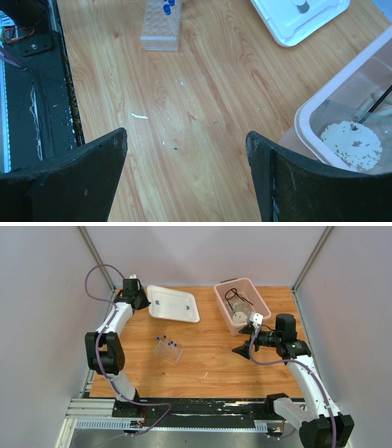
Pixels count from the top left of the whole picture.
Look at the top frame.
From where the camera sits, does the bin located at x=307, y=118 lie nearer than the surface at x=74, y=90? yes
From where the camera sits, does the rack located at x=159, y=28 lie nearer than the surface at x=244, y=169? no
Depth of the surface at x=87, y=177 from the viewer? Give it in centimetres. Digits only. 9.3
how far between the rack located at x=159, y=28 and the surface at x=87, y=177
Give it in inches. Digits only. 15.0
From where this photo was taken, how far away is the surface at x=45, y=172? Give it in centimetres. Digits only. 6.9
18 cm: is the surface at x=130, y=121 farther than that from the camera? yes
